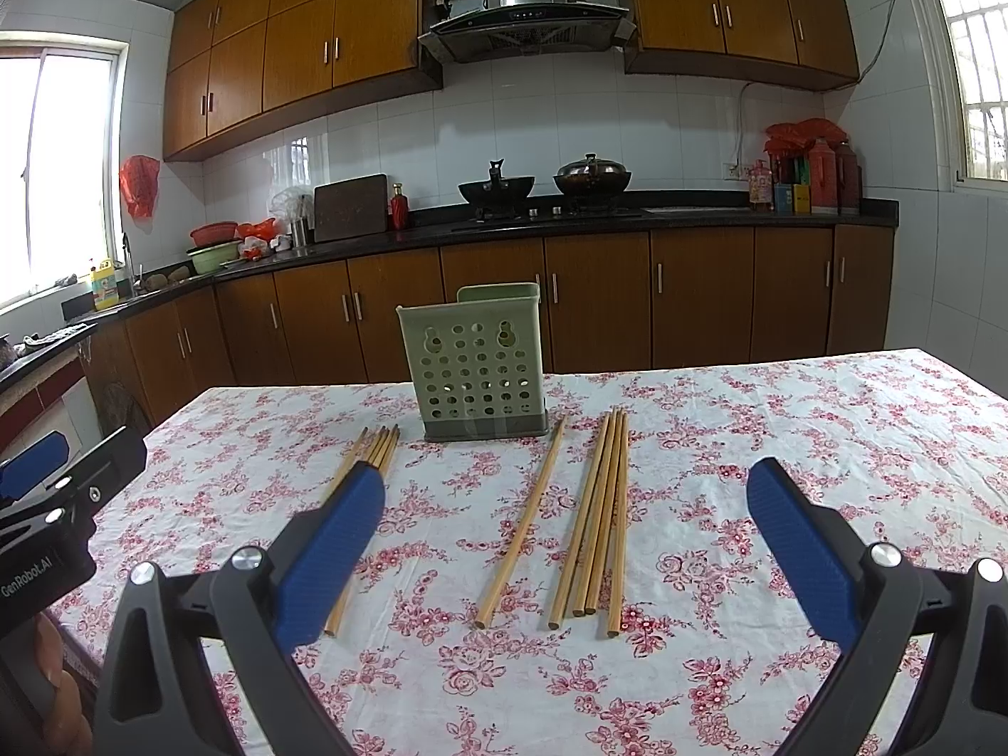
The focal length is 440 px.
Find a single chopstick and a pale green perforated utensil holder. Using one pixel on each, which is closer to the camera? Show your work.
Single chopstick: at (523, 524), depth ~ 29.6 cm
Pale green perforated utensil holder: at (473, 370), depth ~ 40.2 cm
Depths: 29.6 < 40.2
Answer: single chopstick
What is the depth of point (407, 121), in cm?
183.5
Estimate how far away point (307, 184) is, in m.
1.900
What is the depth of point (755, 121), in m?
1.867
